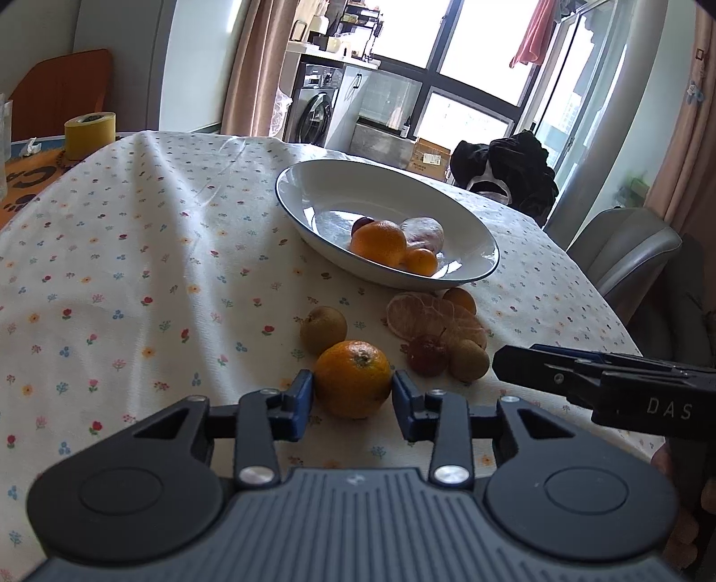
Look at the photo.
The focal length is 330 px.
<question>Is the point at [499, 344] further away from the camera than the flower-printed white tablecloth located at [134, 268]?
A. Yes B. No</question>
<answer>A</answer>
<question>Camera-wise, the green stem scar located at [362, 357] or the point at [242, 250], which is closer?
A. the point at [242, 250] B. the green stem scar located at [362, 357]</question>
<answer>B</answer>
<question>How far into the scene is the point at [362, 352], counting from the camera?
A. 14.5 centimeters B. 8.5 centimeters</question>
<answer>A</answer>
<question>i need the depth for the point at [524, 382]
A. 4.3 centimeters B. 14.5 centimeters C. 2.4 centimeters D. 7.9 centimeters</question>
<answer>B</answer>
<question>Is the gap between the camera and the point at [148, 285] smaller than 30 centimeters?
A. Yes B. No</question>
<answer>A</answer>
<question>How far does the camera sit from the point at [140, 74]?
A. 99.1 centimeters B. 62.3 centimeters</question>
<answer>B</answer>
